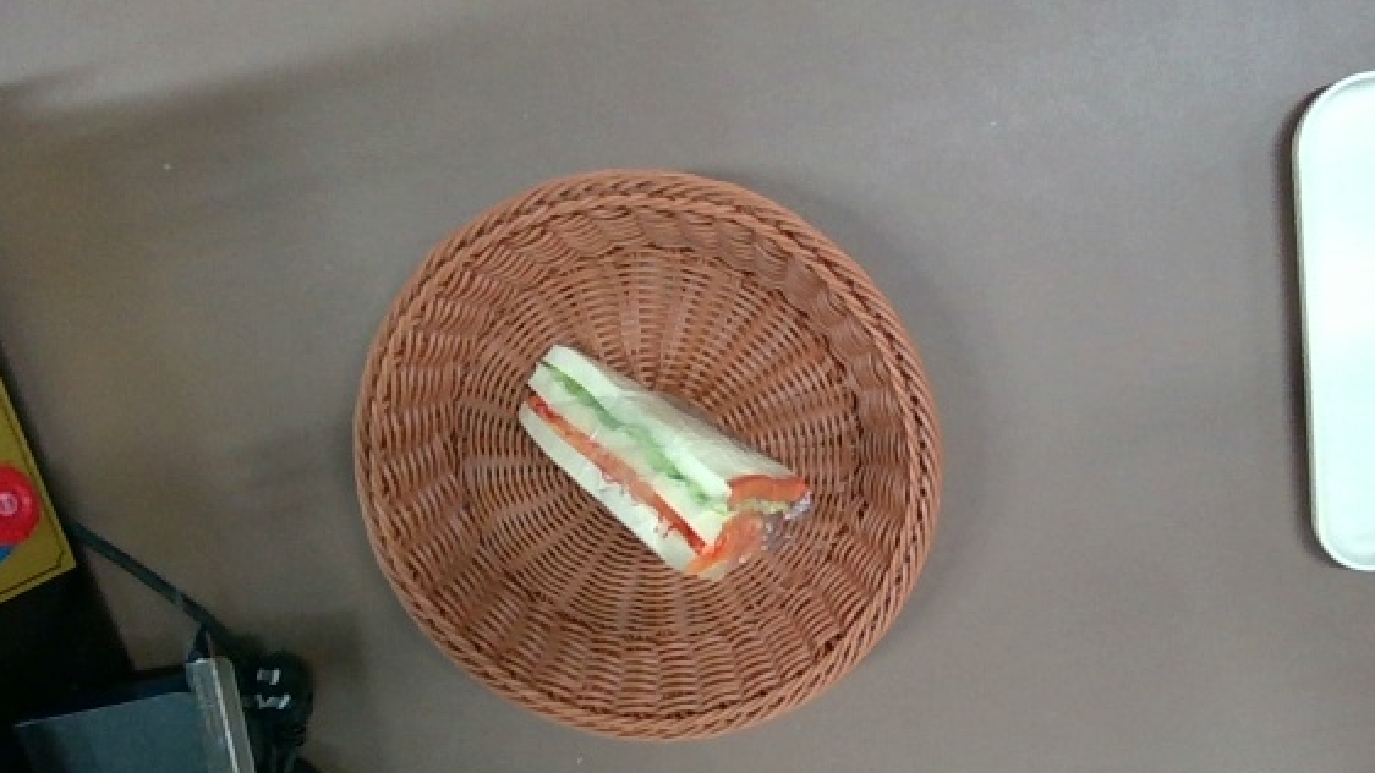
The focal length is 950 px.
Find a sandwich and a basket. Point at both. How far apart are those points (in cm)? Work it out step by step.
Sandwich: at (659, 463), depth ≈ 42.2 cm
Basket: at (480, 556), depth ≈ 52.4 cm
Offset across the image ≈ 12.4 cm
Depth offset = 52.4 − 42.2 = 10.2 cm
Total distance = √(offset across the image² + depth offset²) = √(12.4² + 10.2²) = 16.1 cm
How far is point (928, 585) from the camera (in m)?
0.541
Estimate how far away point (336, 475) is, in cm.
53.2
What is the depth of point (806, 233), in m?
0.443
